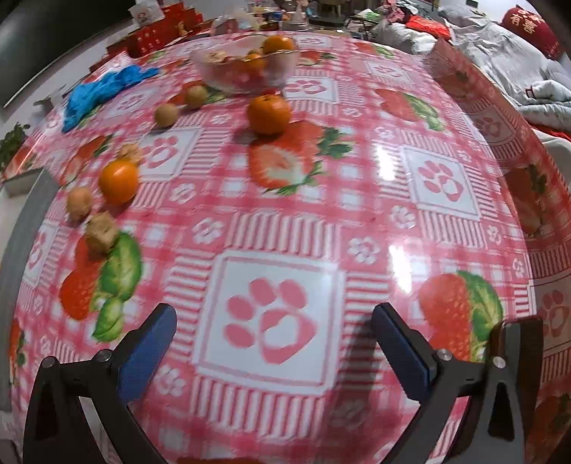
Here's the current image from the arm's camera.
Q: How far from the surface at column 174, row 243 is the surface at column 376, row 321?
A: Approximately 127 millimeters.
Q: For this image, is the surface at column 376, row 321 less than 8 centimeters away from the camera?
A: nope
